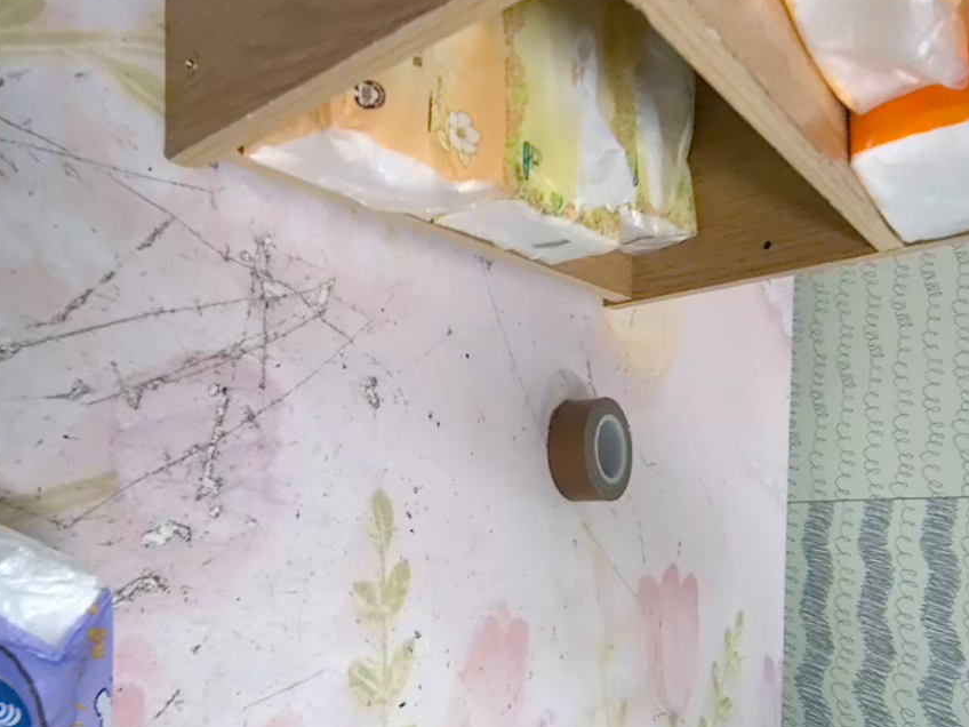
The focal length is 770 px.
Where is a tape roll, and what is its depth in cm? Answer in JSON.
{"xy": [593, 442], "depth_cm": 43.4}
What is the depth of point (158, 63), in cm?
27.0
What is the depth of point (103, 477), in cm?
24.7
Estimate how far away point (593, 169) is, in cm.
34.7
